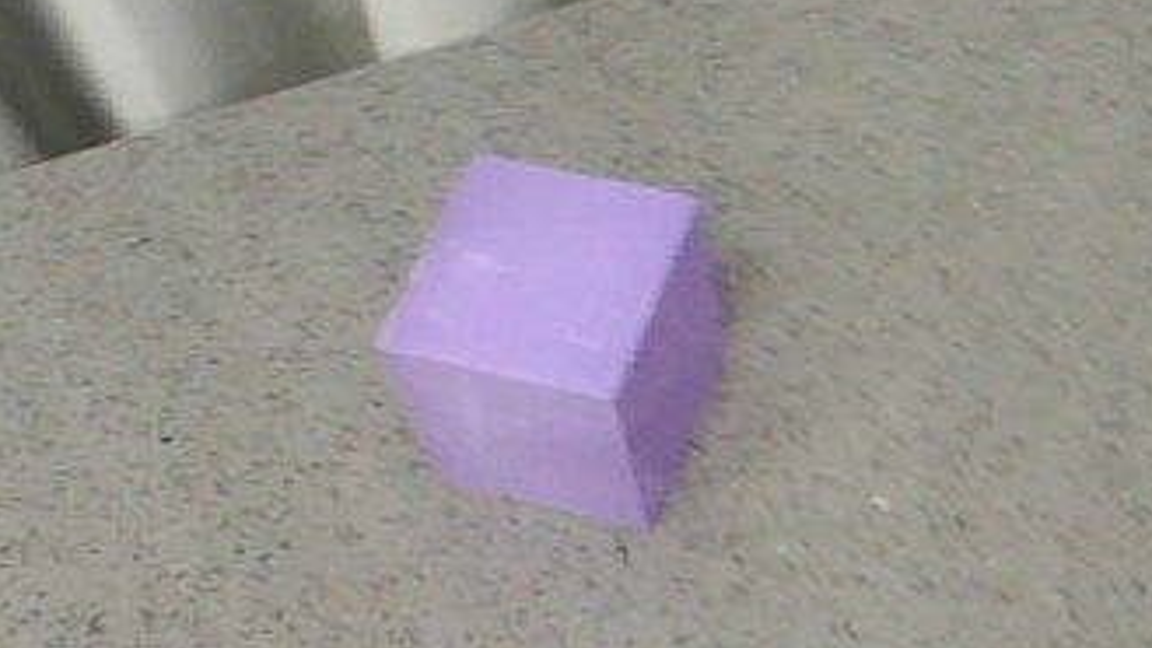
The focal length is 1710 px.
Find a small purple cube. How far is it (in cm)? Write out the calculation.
Position in the image: (554, 338)
Edges: (516, 494), (591, 177)
Apparent span = sqrt((591 - 516)^2 + (494 - 177)^2) = 326 px
Physical span ≈ 7.9 cm
Depth = focal length * physical span / apparent span = 1710 * 7.9 / 326 = 41.4 cm
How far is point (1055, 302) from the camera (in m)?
0.448
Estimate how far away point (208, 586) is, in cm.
43.4
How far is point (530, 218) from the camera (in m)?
0.402
